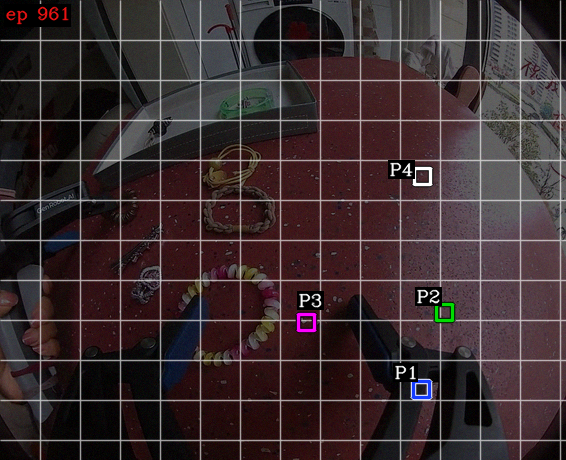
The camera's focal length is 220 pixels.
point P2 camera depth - 10.5 cm.
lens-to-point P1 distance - 4.4 cm.
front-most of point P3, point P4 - Point P3.
